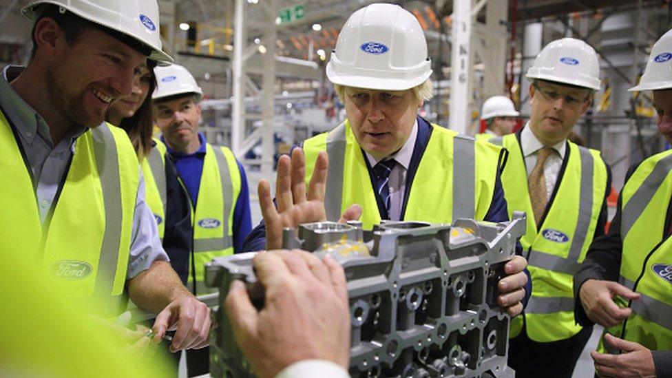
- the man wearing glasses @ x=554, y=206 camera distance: 2.06 m.
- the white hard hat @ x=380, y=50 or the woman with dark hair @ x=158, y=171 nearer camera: The white hard hat.
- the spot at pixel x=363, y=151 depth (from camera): 1.68 m.
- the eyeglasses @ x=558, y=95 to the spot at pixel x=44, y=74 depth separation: 0.67 m.
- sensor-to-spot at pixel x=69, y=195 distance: 1.51 m.
